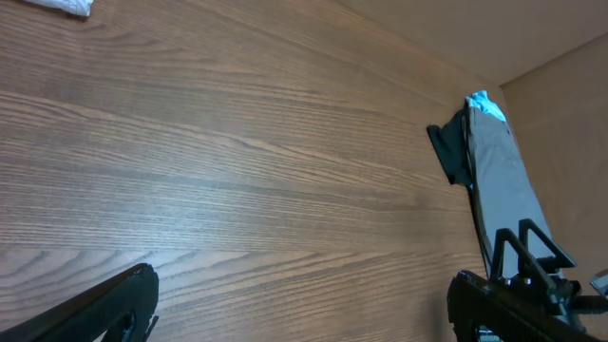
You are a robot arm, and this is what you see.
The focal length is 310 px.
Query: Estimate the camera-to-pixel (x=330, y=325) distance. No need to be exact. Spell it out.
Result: Seventeen inches
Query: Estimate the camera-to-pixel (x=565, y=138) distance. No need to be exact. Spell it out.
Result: Thirty-four inches
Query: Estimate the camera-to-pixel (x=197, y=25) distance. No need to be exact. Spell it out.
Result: Eighteen inches
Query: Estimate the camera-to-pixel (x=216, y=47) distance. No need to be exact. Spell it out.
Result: Nineteen inches
